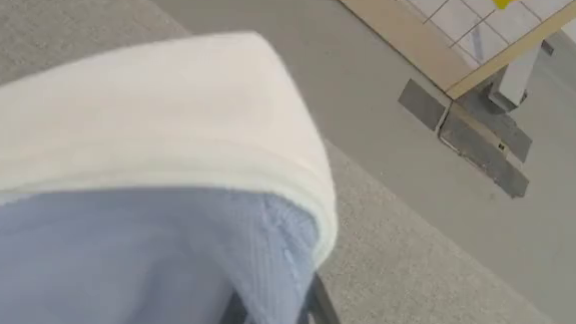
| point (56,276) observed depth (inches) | 5.5 |
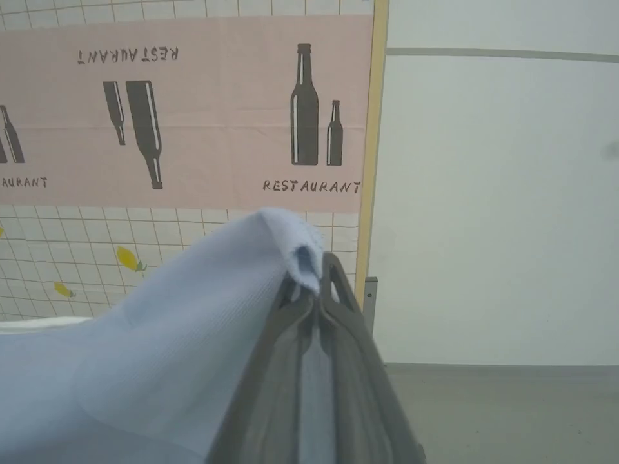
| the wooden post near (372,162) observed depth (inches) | 21.4 |
